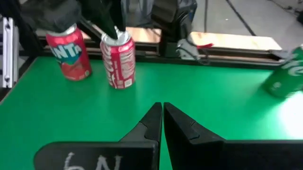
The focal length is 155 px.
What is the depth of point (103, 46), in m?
0.270
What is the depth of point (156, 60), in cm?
42.0
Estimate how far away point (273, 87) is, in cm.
36.3
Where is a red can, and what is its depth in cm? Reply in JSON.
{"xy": [70, 53], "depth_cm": 29.9}
